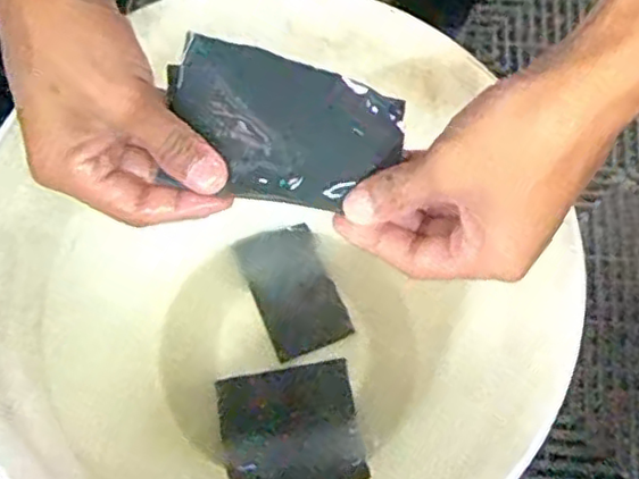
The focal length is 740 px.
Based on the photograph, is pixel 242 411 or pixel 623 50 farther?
pixel 242 411

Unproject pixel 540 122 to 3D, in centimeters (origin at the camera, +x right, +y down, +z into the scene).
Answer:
(8.6, -4.6, 28.4)

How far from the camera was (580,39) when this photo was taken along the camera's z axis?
0.283 meters

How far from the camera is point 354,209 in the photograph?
13.71 inches

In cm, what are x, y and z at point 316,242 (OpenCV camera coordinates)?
(-0.2, 0.3, 64.1)

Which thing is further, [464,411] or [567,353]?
[464,411]

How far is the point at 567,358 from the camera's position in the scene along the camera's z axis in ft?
1.131

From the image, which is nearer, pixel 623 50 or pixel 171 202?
pixel 623 50

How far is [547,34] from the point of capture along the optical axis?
72.5 cm

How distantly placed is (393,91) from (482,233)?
171 millimetres

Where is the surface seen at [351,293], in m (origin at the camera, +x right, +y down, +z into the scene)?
(0.028, 0.046, 0.628)

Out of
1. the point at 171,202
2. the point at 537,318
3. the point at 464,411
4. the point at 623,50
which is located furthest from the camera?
the point at 464,411

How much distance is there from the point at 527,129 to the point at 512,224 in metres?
0.040

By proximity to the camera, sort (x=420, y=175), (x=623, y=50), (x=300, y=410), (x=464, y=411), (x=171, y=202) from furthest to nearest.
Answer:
(x=300, y=410) > (x=464, y=411) > (x=171, y=202) > (x=420, y=175) > (x=623, y=50)

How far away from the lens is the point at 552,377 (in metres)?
0.347

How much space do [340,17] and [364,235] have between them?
147 mm

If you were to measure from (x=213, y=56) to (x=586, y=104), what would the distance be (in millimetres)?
173

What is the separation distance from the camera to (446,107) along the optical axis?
1.437 feet

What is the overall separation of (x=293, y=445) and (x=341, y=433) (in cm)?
3.9

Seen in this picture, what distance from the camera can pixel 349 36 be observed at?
0.434 metres

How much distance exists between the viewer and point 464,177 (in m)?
0.306

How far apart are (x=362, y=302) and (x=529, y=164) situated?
0.348 meters

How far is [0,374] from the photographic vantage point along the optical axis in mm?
380
